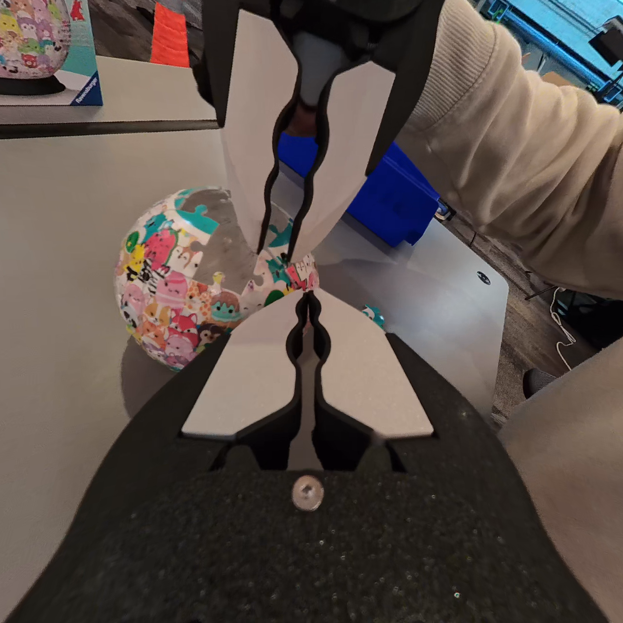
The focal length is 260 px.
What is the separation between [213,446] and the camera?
0.060 m

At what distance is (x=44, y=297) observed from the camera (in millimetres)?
197

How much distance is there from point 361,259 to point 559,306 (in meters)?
3.099

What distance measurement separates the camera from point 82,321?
19.8 centimetres

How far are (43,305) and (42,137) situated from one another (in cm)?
21.1

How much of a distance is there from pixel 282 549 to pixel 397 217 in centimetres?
43.9

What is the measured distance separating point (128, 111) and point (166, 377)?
15.00 inches

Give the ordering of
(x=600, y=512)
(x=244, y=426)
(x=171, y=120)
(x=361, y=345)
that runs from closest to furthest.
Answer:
(x=244, y=426) → (x=361, y=345) → (x=600, y=512) → (x=171, y=120)

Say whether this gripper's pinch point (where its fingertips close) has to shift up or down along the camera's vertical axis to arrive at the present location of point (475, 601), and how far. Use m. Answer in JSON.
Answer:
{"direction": "down", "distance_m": 0.051}

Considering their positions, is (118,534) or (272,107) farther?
(272,107)

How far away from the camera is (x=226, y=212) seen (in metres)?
0.137

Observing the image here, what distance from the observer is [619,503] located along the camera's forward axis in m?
0.185

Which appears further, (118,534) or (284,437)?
(284,437)

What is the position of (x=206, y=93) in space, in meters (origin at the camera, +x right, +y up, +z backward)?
(-0.053, 0.110, -0.132)

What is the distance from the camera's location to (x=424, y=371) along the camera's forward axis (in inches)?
3.14

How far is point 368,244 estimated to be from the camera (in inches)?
16.85

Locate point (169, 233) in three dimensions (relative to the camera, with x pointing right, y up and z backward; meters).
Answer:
(-0.069, 0.038, -0.126)

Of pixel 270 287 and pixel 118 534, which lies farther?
pixel 270 287

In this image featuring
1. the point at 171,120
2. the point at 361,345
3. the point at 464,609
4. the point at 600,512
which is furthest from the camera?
the point at 171,120

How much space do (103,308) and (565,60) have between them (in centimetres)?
715.7

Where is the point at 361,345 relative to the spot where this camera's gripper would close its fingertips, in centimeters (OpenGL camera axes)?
(1.9, -2.1, 5.3)

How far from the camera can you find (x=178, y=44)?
136.5cm

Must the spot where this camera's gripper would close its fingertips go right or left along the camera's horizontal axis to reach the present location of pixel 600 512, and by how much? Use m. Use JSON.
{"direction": "right", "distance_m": 0.211}

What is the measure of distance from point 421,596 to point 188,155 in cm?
44.8

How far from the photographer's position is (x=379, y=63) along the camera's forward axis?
10.9 cm

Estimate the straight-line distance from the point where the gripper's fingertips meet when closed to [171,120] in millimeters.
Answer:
416

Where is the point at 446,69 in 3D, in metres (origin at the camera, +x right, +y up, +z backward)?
(0.090, 0.161, -0.174)
